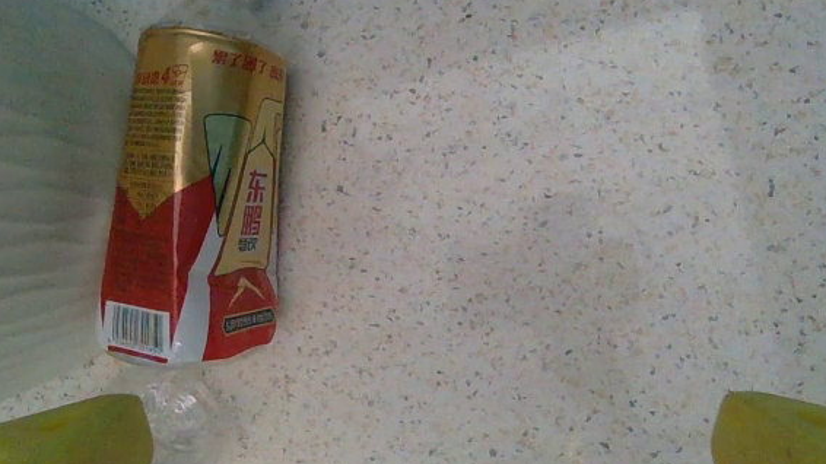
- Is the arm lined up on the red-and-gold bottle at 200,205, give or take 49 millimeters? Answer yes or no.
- no
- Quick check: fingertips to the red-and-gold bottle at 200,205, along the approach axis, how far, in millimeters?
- Still 136 millimeters.
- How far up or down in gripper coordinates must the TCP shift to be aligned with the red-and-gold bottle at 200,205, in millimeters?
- Go 26 millimeters down.
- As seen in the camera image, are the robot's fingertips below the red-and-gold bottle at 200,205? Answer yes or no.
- Yes.
